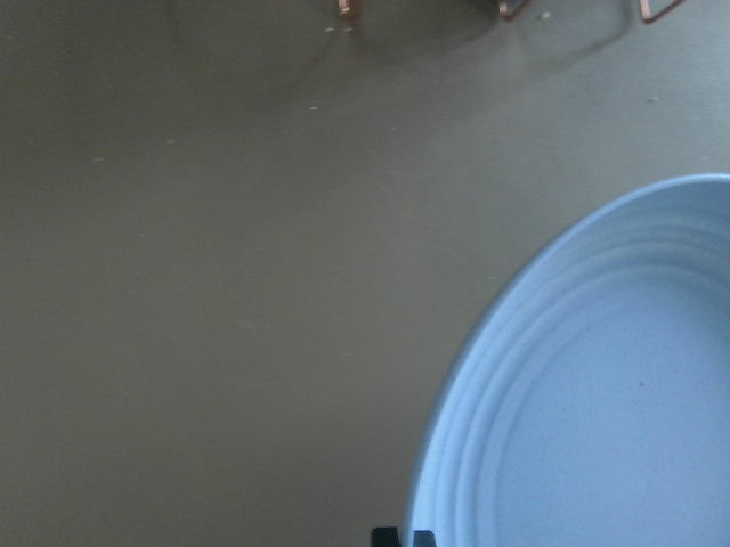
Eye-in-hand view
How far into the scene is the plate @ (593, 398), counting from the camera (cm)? The depth is 18.5 centimeters.
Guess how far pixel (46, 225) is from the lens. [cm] 22.4 centimeters.
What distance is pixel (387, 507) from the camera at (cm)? 24.2 centimeters from the camera.
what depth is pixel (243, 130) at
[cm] Looks like 24.3 centimeters.
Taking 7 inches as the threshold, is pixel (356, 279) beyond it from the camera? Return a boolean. true
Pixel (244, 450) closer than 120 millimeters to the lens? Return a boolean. false
